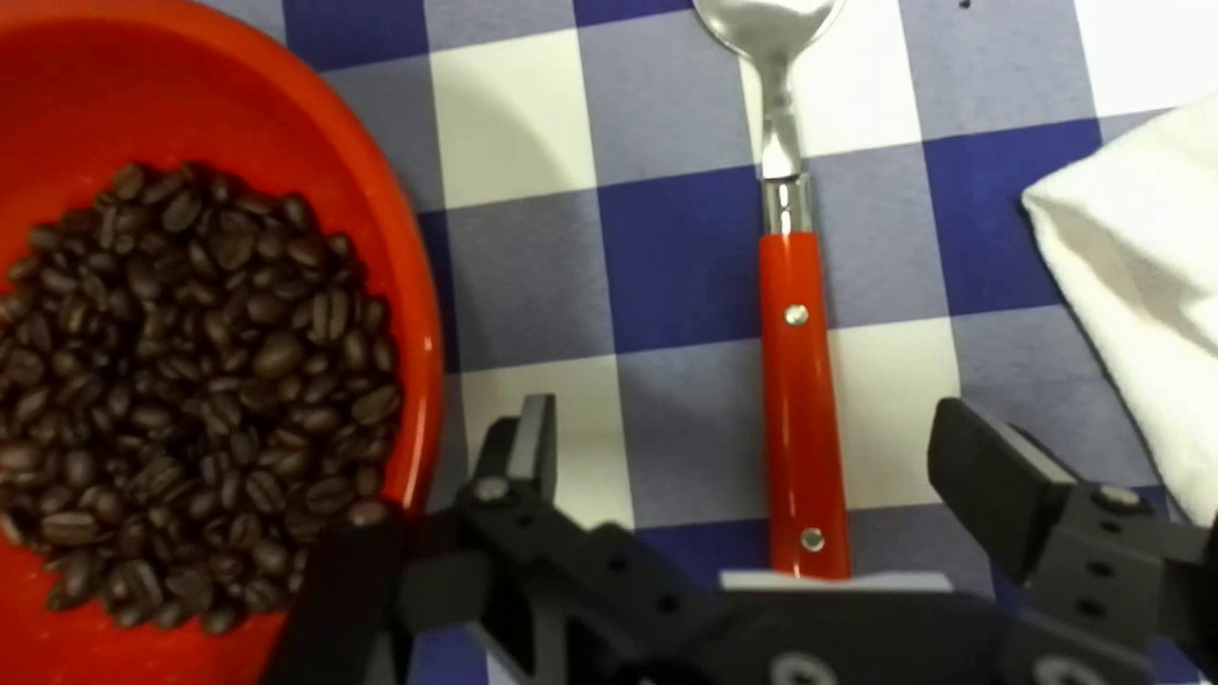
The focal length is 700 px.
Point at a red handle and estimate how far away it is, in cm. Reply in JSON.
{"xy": [801, 417], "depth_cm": 15.9}
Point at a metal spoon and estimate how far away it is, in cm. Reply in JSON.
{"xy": [767, 29], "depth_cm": 17.1}
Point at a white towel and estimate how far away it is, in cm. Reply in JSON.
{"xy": [1123, 207], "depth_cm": 15.5}
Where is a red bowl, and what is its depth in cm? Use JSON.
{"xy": [141, 79], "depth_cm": 15.3}
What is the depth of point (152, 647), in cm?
16.7
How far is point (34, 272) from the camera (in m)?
0.171
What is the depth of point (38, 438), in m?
0.166
